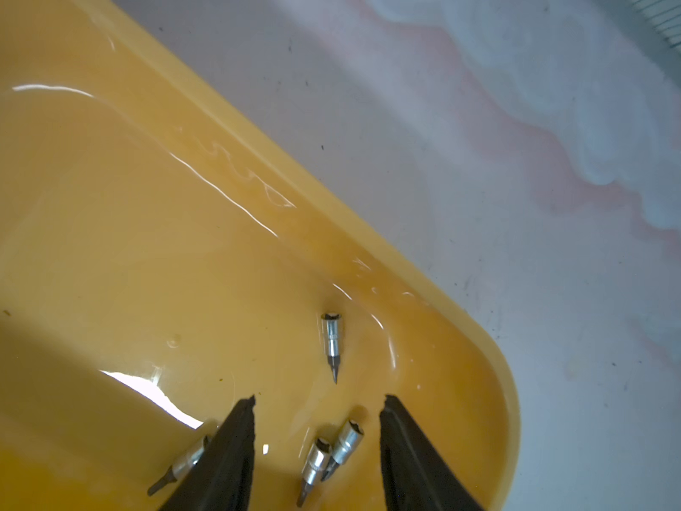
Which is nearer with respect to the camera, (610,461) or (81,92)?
(81,92)

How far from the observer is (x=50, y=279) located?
109 mm

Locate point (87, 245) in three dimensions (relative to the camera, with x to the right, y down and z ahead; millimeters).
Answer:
(-108, -4, 112)

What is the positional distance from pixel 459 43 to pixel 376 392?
18.0cm

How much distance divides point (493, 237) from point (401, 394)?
0.099 m

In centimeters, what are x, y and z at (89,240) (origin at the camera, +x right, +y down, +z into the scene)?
(-10.7, -0.6, 11.2)

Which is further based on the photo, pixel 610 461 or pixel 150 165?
pixel 610 461

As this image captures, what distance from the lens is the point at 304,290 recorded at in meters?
0.141

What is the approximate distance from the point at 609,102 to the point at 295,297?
22.2 cm

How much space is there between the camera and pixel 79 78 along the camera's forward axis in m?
0.101

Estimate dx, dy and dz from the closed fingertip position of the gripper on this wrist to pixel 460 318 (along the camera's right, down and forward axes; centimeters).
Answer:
(4.5, -3.1, -0.3)

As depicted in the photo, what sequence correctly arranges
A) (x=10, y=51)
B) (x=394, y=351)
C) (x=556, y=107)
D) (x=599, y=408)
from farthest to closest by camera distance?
(x=599, y=408) > (x=556, y=107) > (x=394, y=351) > (x=10, y=51)

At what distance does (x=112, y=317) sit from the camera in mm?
118

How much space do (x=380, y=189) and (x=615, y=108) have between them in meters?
0.163

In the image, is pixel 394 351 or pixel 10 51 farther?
pixel 394 351

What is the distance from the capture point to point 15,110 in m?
0.098

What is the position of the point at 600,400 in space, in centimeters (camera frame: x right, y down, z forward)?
(17.6, 9.2, 21.4)

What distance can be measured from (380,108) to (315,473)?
17.6 centimetres

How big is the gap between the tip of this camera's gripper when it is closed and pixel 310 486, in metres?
0.080

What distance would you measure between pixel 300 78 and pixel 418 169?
2.92 inches

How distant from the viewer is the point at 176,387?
0.129m

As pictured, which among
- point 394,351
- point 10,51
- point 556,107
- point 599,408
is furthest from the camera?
point 599,408

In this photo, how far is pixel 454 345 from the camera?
0.104 metres

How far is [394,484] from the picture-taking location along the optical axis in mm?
80

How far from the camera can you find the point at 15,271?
0.346 feet

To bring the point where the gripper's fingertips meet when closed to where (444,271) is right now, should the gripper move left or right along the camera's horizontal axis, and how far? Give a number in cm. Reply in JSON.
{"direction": "right", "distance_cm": 6.7}

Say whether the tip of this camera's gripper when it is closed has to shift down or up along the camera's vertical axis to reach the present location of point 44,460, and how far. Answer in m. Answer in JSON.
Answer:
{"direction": "down", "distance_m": 0.034}
